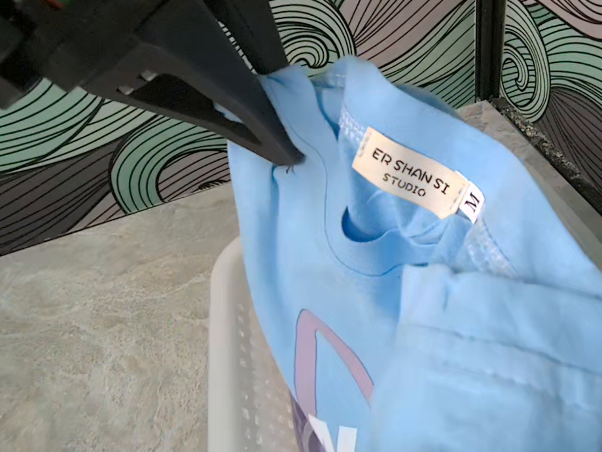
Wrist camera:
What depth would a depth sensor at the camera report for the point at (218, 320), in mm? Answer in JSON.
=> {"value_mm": 323}
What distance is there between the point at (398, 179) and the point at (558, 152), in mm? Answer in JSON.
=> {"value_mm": 462}
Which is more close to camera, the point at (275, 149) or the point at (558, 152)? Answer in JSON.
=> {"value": "point at (275, 149)"}
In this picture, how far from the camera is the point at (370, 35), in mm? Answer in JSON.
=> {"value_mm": 531}
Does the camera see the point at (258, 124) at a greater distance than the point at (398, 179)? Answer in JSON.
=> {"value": true}
